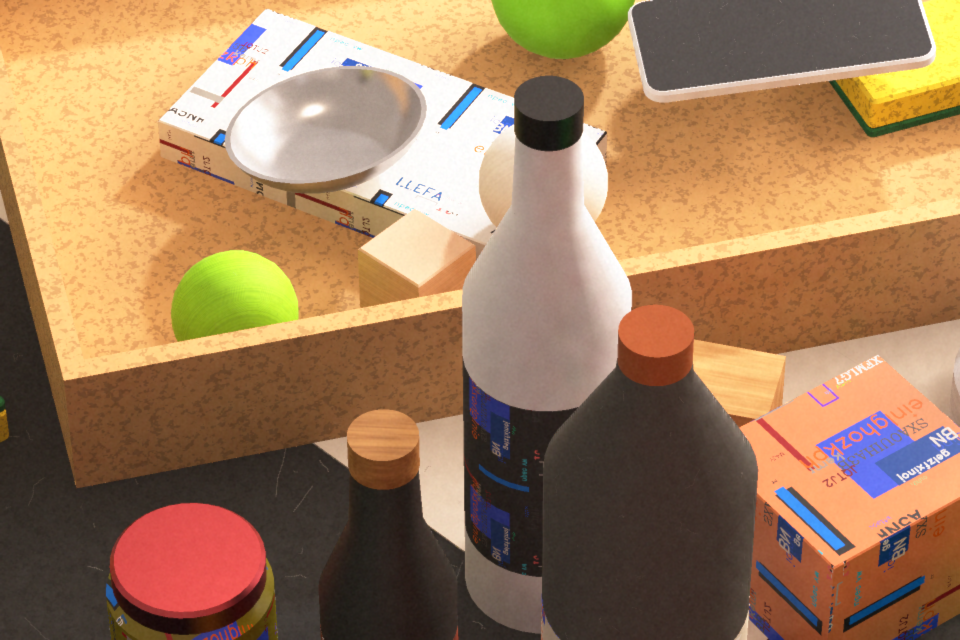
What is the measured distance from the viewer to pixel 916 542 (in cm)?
167.6

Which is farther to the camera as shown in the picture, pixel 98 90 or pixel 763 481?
pixel 98 90

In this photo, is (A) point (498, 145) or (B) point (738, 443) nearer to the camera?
(B) point (738, 443)

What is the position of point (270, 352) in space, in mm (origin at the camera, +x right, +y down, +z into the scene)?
(-102, 16, 1774)

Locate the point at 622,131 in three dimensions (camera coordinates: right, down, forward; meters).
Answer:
(0.078, -0.103, 1.991)

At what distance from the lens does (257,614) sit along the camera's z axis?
63.60 inches

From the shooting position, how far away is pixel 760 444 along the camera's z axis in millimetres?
1701

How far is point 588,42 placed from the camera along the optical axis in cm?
200.3

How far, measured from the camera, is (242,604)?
1602 mm

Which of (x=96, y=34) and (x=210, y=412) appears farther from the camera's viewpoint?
(x=96, y=34)

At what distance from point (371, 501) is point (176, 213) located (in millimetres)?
465

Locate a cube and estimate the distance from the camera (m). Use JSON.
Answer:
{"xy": [413, 261], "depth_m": 1.854}

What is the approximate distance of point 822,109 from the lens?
200.3cm

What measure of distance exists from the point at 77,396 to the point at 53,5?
383 mm

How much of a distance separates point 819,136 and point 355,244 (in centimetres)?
26.5

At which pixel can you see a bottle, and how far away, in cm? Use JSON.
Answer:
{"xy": [386, 545], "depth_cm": 153.0}

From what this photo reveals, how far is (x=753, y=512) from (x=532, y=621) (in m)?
0.262

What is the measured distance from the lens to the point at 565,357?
63.24 inches

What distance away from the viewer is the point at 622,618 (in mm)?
1490
